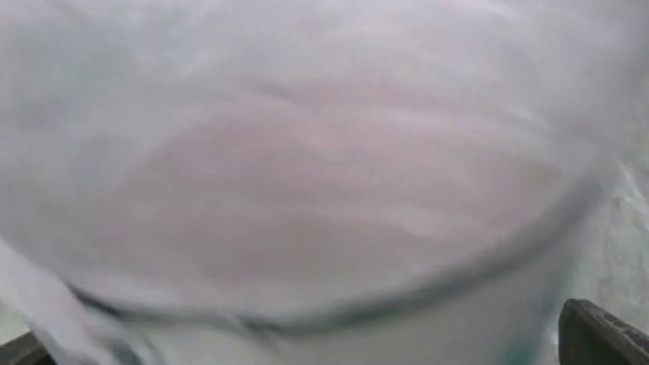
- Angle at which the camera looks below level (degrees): 60 degrees
